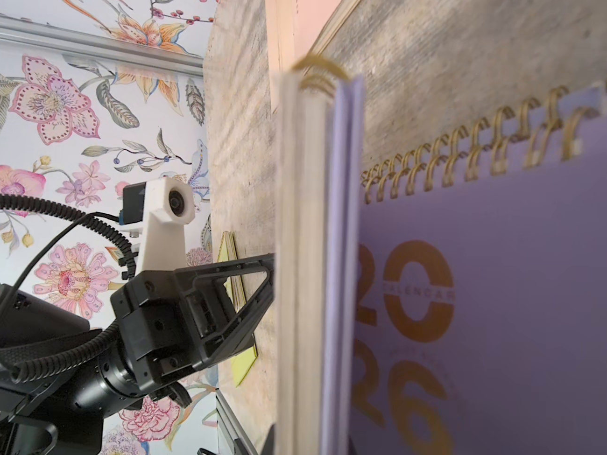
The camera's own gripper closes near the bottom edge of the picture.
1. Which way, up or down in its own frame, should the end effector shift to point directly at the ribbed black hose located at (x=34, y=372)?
Down.
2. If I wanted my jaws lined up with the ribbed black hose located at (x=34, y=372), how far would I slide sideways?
Left by 158 millimeters.
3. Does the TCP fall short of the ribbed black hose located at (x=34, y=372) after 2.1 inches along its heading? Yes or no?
Yes.
